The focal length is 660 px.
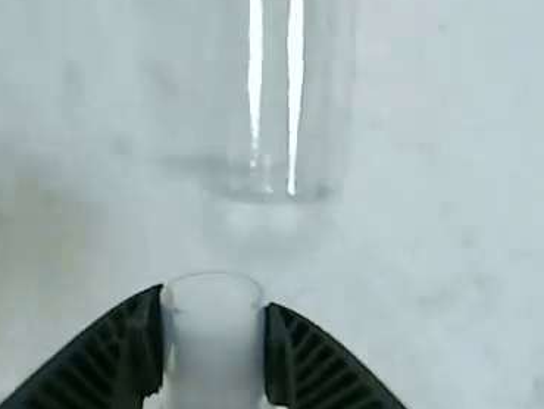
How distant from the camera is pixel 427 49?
0.212 m

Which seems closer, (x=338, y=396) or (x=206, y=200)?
(x=338, y=396)

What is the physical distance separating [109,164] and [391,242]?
0.323 feet

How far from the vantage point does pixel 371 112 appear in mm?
217

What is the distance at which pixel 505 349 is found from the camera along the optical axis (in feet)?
0.754

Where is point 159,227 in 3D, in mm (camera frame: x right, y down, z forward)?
(-39, 8, 225)

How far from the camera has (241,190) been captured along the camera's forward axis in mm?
223

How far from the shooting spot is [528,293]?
225mm

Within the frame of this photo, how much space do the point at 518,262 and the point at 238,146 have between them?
0.328 feet

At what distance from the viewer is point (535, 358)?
23.0cm

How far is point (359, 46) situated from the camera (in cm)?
21.2

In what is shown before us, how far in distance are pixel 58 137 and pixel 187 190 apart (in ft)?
0.153

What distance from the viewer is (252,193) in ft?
0.731

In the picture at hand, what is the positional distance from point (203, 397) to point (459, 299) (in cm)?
12.3

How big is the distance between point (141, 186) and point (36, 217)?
1.53 inches

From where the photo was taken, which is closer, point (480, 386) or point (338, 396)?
point (338, 396)

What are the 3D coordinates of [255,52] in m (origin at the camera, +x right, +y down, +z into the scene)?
(-0.005, -0.048, 0.213)

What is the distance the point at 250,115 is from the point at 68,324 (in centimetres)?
9.8

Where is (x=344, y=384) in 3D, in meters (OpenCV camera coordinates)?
(0.012, 0.030, 0.110)

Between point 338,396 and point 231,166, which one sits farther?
point 231,166

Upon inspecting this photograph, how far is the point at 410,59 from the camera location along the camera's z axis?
213 millimetres
